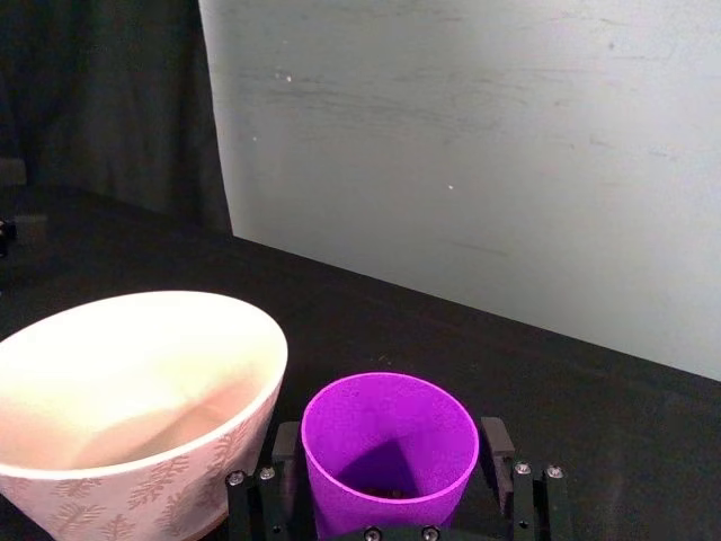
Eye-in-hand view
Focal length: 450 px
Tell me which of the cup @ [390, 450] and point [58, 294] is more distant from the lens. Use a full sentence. Checking the cup @ [390, 450] against point [58, 294], the farther from the camera turns out to be point [58, 294].
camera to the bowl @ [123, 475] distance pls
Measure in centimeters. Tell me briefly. The bowl @ [123, 475] appears at a camera distance of 14.1 centimeters.
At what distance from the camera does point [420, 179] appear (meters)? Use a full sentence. In this image, the depth of point [420, 179] is roughly 0.722 meters.
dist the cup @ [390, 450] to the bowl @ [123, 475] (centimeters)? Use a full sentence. Between the cup @ [390, 450] and the bowl @ [123, 475], the distance is 9.2 centimeters.
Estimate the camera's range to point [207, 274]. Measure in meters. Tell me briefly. The distance from the camera to point [207, 274] is 0.454 meters.
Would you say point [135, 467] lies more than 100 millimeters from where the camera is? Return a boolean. True
